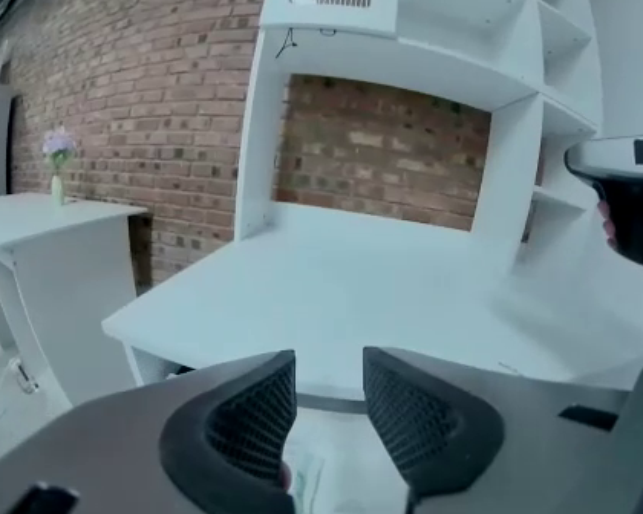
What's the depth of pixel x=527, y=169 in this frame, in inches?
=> Approximately 17.2 inches
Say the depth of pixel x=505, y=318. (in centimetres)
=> Approximately 32.1 centimetres
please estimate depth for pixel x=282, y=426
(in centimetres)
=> Approximately 10.3 centimetres
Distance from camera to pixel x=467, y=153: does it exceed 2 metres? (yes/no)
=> No
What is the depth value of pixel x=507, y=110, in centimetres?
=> Approximately 49.4 centimetres
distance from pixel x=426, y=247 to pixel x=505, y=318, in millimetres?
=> Approximately 421 millimetres
